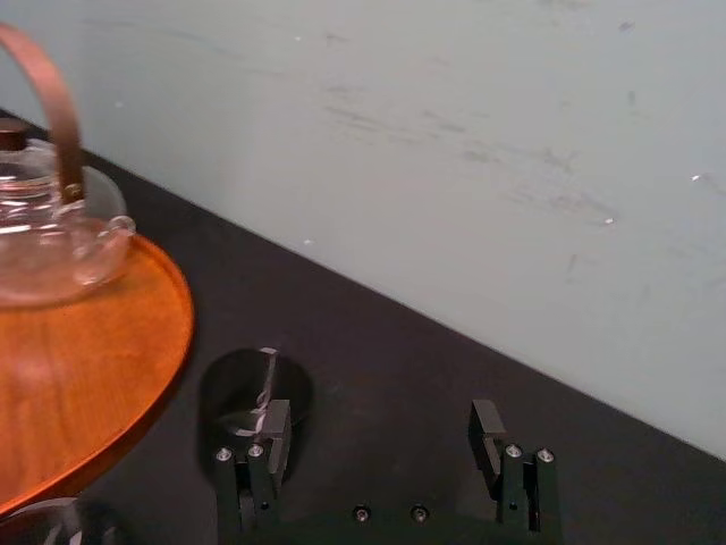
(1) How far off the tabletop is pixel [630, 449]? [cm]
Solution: 0.0
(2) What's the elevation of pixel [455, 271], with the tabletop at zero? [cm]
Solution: 5.5
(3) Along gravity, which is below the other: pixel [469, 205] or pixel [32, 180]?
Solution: pixel [32, 180]
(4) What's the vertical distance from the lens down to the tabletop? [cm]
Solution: 25.5
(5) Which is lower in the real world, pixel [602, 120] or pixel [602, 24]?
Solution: pixel [602, 120]
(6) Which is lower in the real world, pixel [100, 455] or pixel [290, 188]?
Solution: pixel [100, 455]
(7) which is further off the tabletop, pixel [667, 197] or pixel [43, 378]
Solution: pixel [667, 197]
